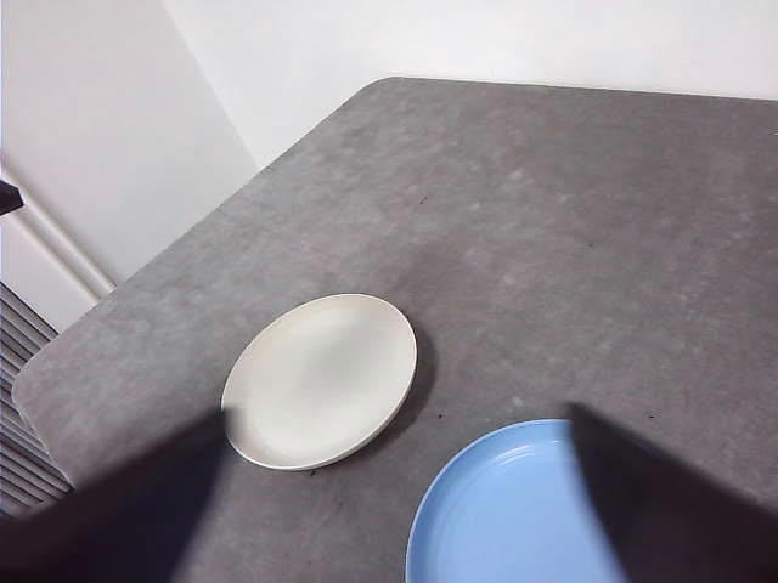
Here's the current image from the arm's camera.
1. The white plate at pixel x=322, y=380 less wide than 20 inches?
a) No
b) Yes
b) Yes
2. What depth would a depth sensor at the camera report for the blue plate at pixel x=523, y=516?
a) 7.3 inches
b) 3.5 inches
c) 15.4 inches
c) 15.4 inches
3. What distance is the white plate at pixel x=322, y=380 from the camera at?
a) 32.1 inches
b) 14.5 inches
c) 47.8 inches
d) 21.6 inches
d) 21.6 inches
